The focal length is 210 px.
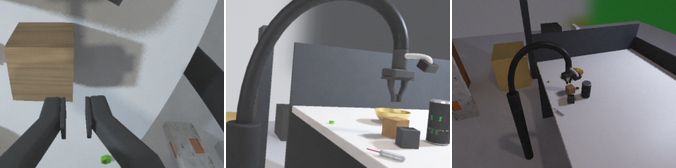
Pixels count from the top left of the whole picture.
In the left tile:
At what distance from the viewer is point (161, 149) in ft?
6.400

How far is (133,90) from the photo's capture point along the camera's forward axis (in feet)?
0.881

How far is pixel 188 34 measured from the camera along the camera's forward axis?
234 mm

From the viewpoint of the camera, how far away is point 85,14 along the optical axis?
0.199 metres

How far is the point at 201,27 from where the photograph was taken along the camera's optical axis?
9.11 inches

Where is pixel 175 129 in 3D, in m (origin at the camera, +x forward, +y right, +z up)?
(1.643, 0.509, -0.368)

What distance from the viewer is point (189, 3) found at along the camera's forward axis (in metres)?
0.211

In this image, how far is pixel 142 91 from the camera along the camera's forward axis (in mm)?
273

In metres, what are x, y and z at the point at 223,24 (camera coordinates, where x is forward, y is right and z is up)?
(1.257, 0.754, 0.358)

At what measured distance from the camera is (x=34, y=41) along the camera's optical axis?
161mm

